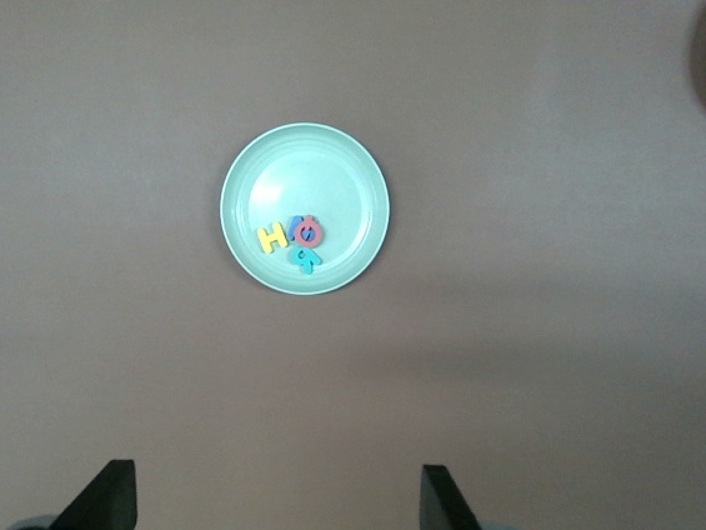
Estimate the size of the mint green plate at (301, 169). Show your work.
True span ≈ 20.0 cm
Edges: (304, 124), (304, 294)
Span in pixels = 294 − 124 = 170 px
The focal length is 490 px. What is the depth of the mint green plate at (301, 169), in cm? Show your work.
Depth = focal length × true span ÷ span in pixels = 490 × 20.0 ÷ 170 = 57.6 cm
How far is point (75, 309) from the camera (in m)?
0.621
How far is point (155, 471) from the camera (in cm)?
66.1
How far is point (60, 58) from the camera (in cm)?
56.9
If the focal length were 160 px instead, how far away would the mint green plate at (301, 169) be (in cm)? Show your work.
Depth = focal length × true span ÷ span in pixels = 160 × 20.0 ÷ 170 = 18.8 cm
